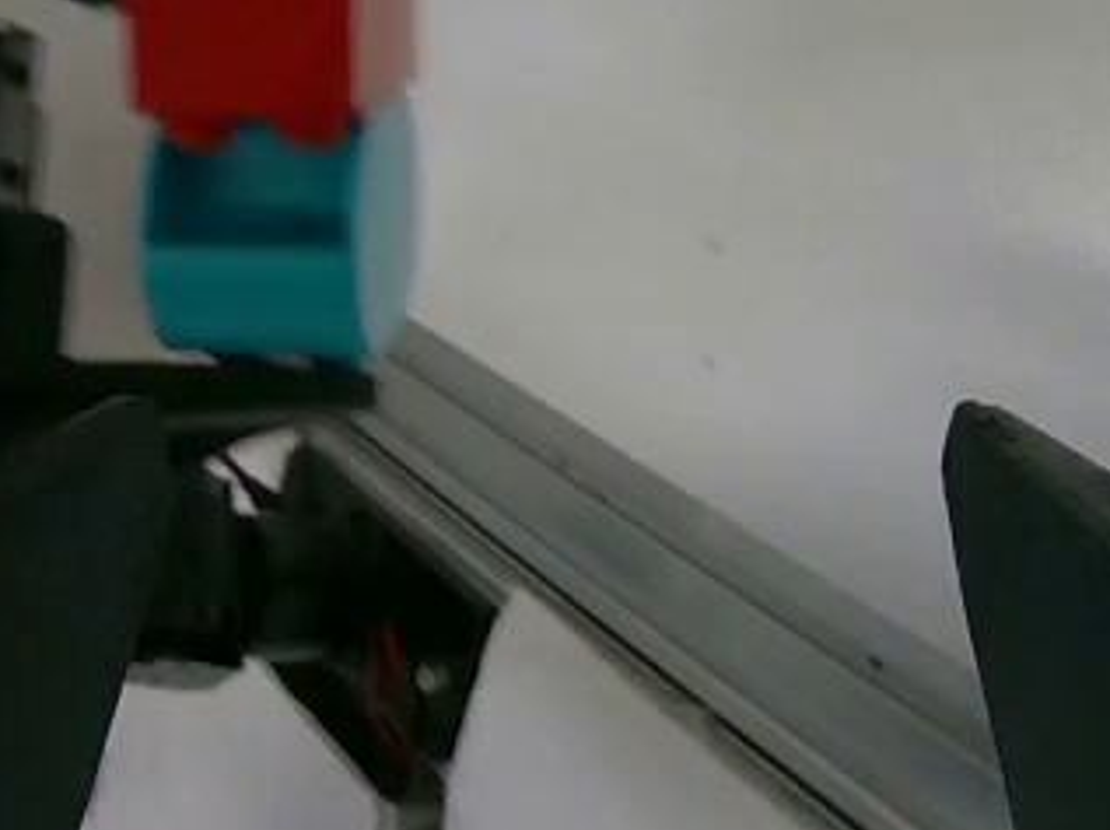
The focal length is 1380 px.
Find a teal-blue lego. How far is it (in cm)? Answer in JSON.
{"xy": [274, 250], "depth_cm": 19.7}
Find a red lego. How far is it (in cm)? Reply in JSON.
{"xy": [288, 50], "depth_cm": 19.1}
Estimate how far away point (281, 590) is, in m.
0.58
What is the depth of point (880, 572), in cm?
40.3
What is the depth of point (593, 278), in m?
0.54
